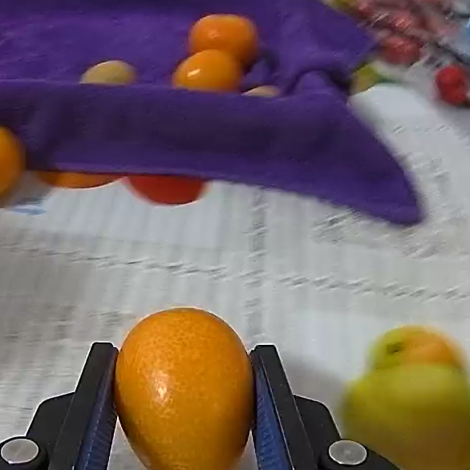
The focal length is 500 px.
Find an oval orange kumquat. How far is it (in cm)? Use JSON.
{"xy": [182, 409], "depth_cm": 9.7}
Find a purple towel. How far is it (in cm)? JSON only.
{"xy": [93, 114], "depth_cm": 20.6}
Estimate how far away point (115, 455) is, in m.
0.125
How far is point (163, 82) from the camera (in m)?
0.275
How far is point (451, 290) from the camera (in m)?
0.174
